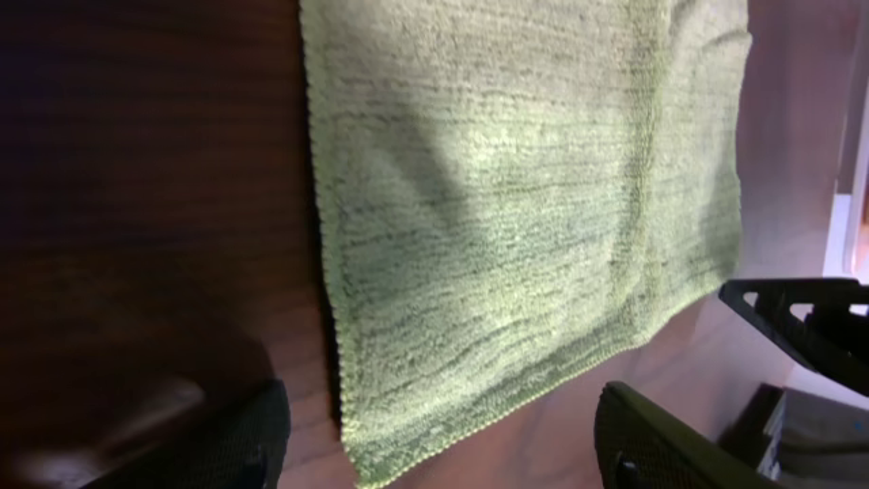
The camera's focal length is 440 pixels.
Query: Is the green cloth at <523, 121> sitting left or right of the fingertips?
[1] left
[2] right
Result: 2
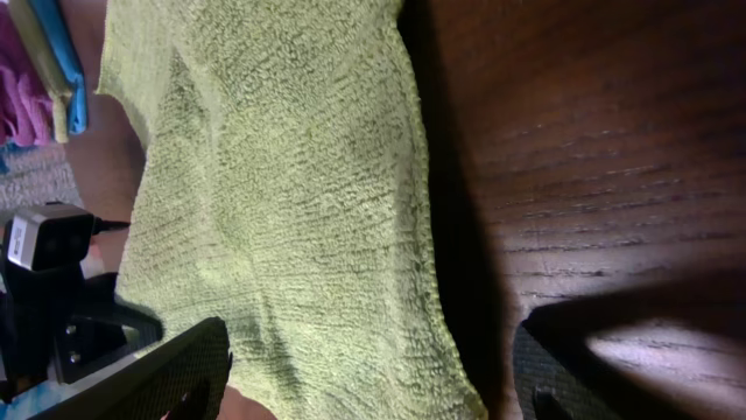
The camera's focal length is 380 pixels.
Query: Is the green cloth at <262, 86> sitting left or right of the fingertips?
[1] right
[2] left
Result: 2
